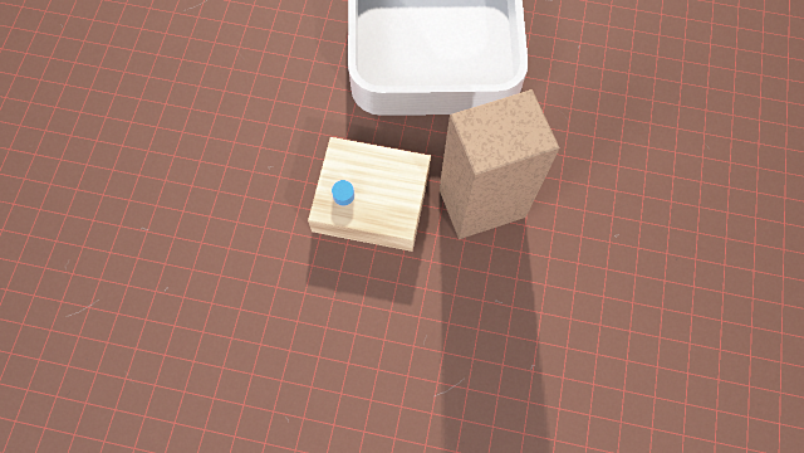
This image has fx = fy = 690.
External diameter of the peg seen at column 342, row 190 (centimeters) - 1.3 cm
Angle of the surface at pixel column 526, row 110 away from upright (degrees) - 90°
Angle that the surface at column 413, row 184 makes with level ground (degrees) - 0°
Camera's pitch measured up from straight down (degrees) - 20°
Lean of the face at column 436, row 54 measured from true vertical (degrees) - 90°
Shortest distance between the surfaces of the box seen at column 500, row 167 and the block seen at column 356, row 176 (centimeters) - 0.9 cm
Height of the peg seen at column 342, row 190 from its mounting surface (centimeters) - 0.8 cm
